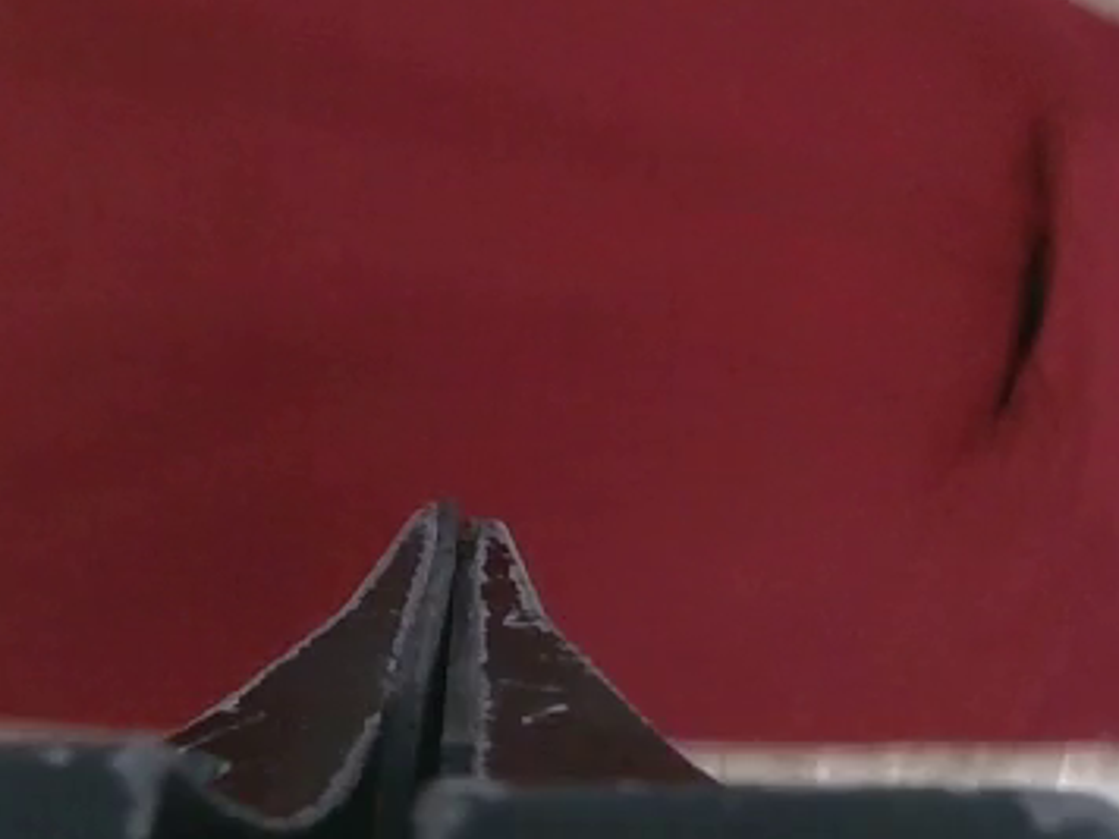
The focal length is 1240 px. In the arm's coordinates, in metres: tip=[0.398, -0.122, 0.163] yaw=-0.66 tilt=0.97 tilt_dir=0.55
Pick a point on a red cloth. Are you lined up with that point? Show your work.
Red cloth: at (259, 124)
Spot straight below the gripper: (194, 472)
Error right in the picture ≈ 0.013 m
Error up in the picture ≈ 0.081 m
Picture right, in the arm's axes = (cos(yaw), sin(yaw)) = (cos(-0.66), sin(-0.66)) = (0.790, -0.613)
Picture up, in the arm's axes = (-sin(yaw), cos(yaw)) = (0.613, 0.790)
Move = error right × picture right + error up × picture up = 0.013 × (0.790, -0.613) + 0.081 × (0.613, 0.790) = (0.060, 0.056) m
New position = tip + move = (0.398, -0.122) + (0.060, 0.056) = (0.458, -0.066) m
Length of the move = √(0.060² + 0.056²) = 0.082 m
Lined up (within 0.02 m)? 0.082 ≥ 0.02, so no
